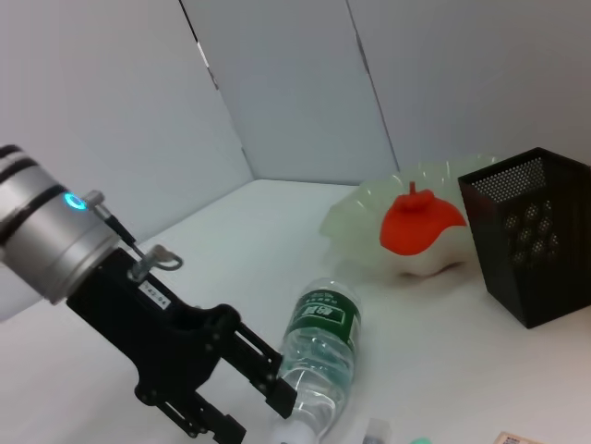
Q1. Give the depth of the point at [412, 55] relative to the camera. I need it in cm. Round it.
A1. 67 cm or so.

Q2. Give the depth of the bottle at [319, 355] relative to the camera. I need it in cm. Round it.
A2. 41 cm or so.

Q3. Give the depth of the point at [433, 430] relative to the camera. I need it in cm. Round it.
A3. 38 cm or so.

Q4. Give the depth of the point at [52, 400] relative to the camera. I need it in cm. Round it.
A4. 60 cm or so.

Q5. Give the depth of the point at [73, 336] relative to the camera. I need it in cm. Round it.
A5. 74 cm or so.

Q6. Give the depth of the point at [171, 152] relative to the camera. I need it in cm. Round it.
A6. 102 cm or so.

